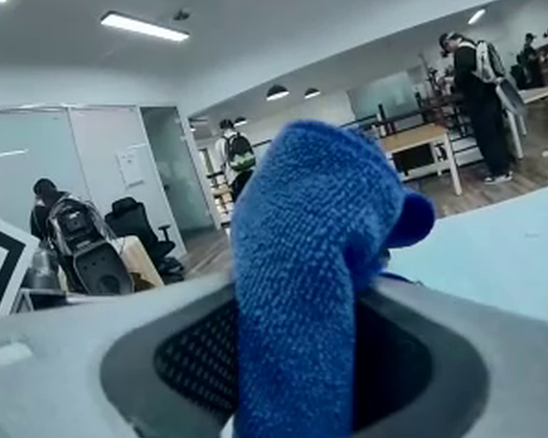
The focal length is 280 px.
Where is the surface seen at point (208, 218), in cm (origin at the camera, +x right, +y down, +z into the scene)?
(-108.6, 0.5, 471.0)

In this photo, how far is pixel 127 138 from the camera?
3.47 metres

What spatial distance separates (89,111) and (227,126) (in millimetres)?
1786

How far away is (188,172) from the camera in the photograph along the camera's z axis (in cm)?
451.5

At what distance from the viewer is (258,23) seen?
3.47 m

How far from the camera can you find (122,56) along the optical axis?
10.906 feet

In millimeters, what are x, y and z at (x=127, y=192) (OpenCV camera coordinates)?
(-1880, -266, 3433)

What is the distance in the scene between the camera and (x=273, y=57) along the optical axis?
3639mm

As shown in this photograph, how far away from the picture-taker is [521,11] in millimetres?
3363

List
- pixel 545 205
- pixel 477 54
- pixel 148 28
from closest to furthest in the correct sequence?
pixel 545 205 → pixel 477 54 → pixel 148 28

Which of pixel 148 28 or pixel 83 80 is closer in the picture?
pixel 148 28

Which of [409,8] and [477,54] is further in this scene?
[409,8]

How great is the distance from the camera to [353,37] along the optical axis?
10.302ft

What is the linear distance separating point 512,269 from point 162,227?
132.10 inches

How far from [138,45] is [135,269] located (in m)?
3.41

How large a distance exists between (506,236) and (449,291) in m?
0.26

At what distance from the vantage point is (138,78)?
360.5 centimetres
